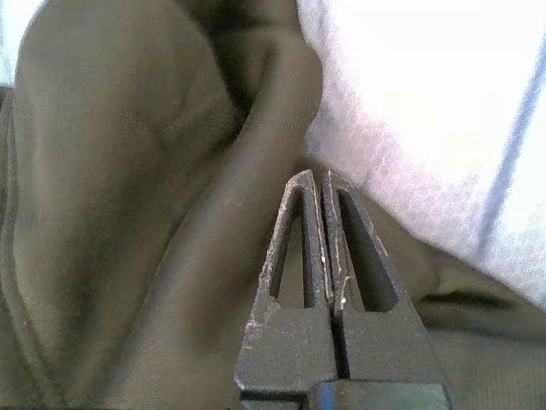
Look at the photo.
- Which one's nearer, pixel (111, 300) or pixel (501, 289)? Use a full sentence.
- In this photo, of pixel (111, 300) and pixel (501, 289), the one closer to the camera is pixel (111, 300).
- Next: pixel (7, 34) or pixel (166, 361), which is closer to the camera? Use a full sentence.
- Of the two, pixel (7, 34) and pixel (166, 361), the one nearest the camera is pixel (166, 361).
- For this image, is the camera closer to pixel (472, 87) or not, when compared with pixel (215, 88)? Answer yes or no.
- no
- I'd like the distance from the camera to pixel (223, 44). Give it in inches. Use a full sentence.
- From the look of it, pixel (223, 44) is 8.5 inches from the camera.
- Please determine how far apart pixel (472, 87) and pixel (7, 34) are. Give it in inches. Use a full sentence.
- The distance separating pixel (472, 87) and pixel (7, 34) is roughly 13.1 inches.
